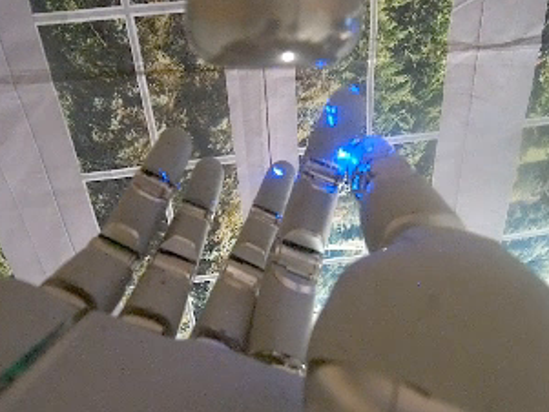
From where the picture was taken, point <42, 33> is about 53.9 cm away.
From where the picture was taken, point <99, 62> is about 56.1 cm away.
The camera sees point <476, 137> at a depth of 68.4 cm.
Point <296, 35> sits 7.4 cm from the camera.
